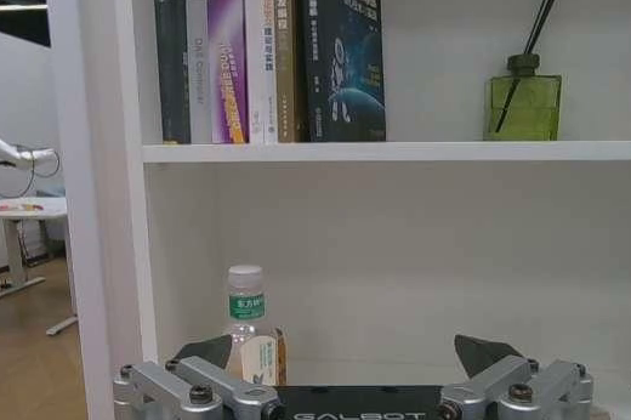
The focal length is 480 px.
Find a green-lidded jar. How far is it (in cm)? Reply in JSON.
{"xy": [524, 100], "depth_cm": 64.0}
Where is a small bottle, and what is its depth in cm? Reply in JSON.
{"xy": [257, 358], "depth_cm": 54.8}
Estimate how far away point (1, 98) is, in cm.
435.0
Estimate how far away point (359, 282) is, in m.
0.751
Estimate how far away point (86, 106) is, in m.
0.753
